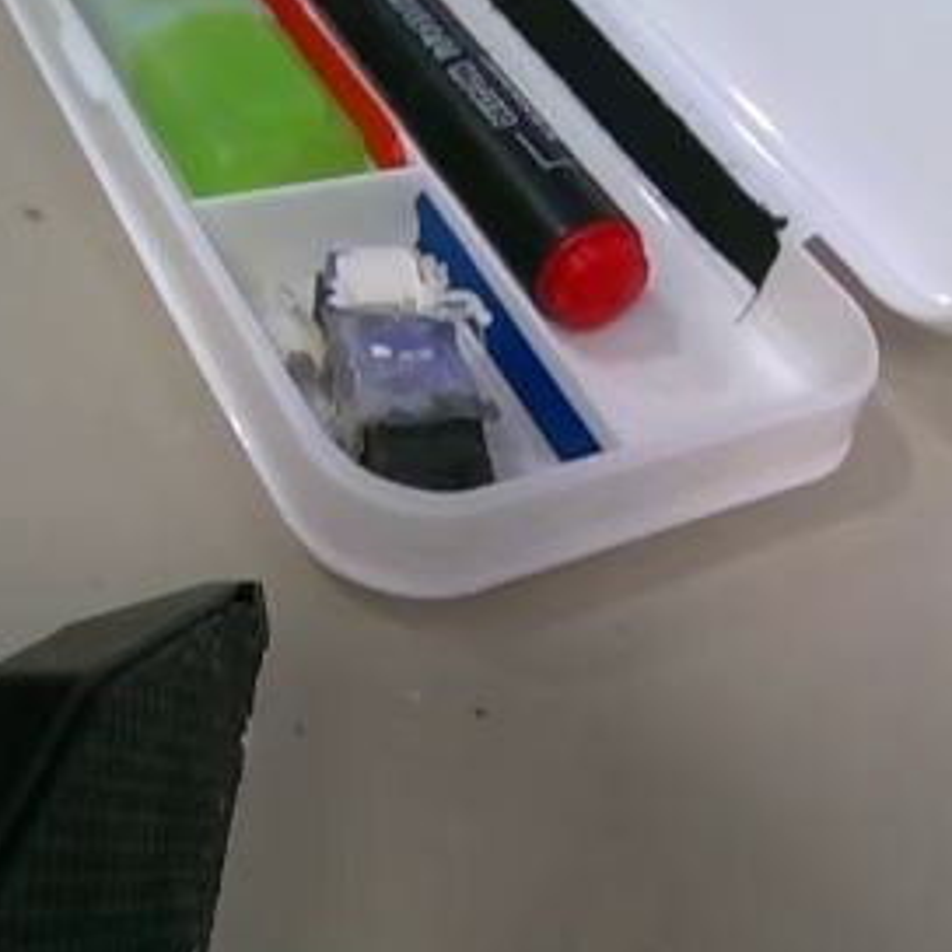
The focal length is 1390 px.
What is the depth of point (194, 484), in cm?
17.6
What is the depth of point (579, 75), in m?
0.25
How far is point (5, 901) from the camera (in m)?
0.06
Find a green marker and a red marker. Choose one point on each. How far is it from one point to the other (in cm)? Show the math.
Green marker: at (218, 82), depth ≈ 21.3 cm
Red marker: at (561, 236), depth ≈ 20.6 cm
Difference in the image plane ≈ 5.9 cm
Depth difference = 21.3 − 20.6 = 0.7 cm
Distance = √(difference in the image plane² + depth difference²) = √(5.9² + 0.7²) = 5.9 cm
